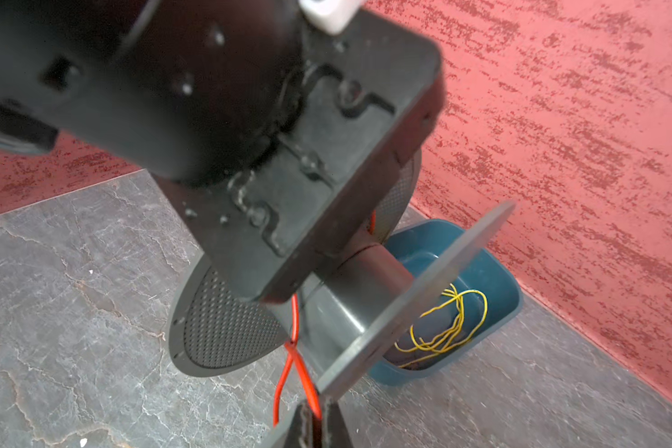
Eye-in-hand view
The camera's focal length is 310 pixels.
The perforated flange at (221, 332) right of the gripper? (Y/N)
N

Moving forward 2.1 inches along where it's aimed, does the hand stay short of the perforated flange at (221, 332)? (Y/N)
Y

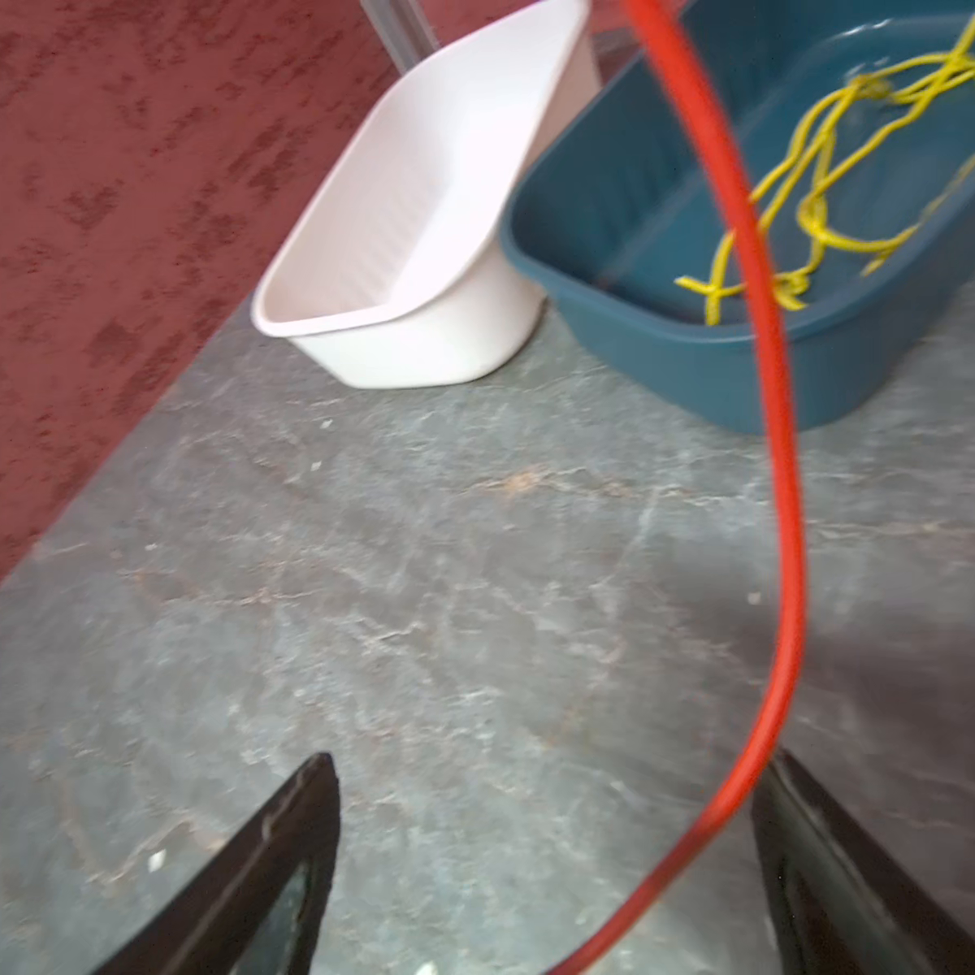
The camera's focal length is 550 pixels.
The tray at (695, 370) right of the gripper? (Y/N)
Y

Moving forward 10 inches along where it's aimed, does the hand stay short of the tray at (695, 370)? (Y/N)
N

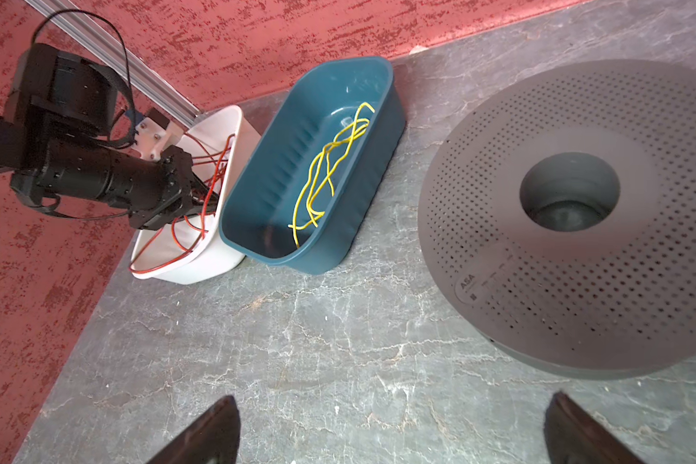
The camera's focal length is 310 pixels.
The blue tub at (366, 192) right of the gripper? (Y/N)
N

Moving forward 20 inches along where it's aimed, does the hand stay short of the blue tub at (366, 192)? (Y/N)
N

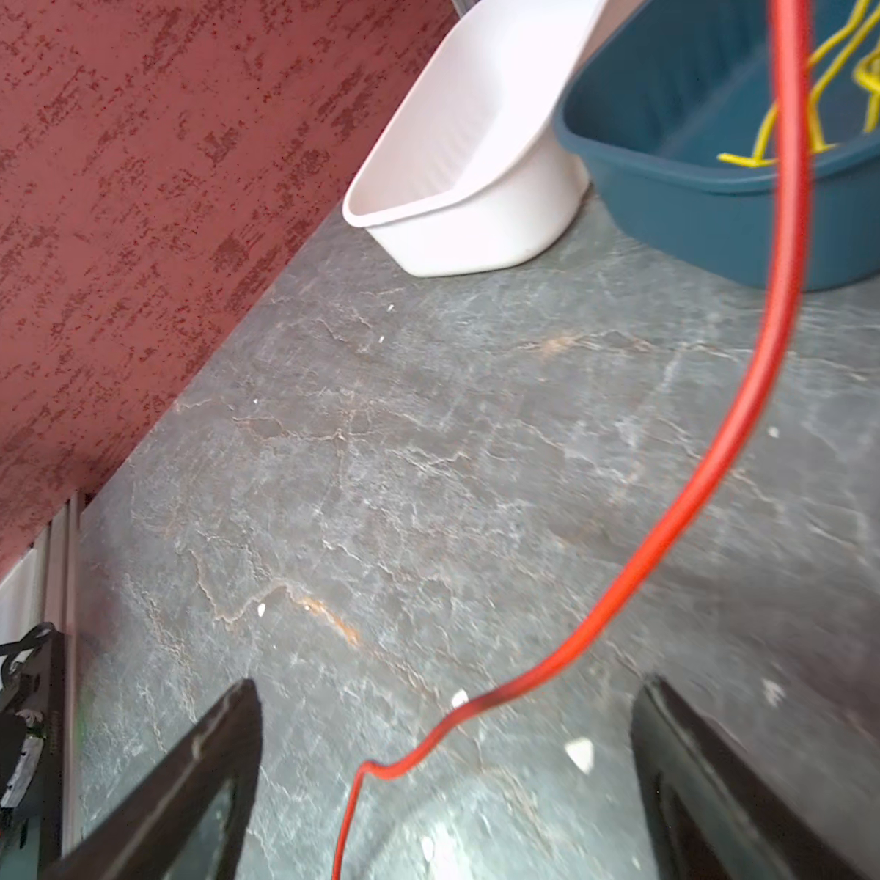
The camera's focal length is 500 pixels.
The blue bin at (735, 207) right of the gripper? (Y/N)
Y

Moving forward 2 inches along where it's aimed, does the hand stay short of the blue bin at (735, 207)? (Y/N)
Y

